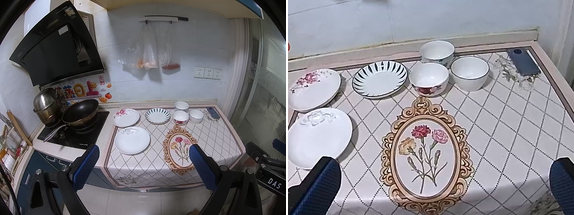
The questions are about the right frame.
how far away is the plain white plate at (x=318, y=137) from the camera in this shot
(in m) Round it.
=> 0.64 meters
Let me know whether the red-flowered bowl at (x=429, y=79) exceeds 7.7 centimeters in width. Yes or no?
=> yes
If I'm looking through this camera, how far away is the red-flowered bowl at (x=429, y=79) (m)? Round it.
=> 0.76 meters
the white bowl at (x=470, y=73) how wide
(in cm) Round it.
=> 12 centimeters
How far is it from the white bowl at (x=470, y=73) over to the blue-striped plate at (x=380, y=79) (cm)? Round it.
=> 30 centimeters
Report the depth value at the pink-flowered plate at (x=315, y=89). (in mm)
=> 807 millimeters
